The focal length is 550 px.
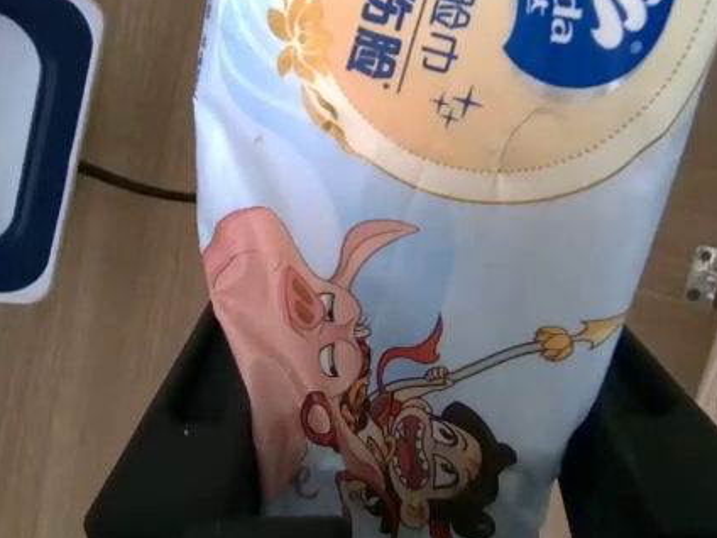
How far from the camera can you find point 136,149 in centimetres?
25.2

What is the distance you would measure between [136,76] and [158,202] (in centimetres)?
5.9

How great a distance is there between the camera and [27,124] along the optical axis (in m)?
0.16

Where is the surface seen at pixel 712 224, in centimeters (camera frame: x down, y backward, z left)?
(-1.6, -19.5, -12.4)

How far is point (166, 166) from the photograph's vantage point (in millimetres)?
268

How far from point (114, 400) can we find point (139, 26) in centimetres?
18.1

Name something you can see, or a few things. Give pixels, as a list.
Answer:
- wipes [448, 230]

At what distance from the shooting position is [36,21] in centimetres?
15.1

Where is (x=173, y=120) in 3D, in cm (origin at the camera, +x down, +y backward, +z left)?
(-7.2, -26.5, 8.9)

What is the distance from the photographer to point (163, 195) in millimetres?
270

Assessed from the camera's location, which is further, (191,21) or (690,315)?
(191,21)

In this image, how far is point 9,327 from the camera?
0.736 ft

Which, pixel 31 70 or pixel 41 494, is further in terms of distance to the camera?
pixel 41 494

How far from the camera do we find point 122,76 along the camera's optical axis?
238 millimetres

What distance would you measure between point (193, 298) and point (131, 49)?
131 mm

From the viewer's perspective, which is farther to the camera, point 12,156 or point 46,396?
point 46,396

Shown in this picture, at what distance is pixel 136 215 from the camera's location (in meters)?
0.26

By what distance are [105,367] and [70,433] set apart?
0.04 meters
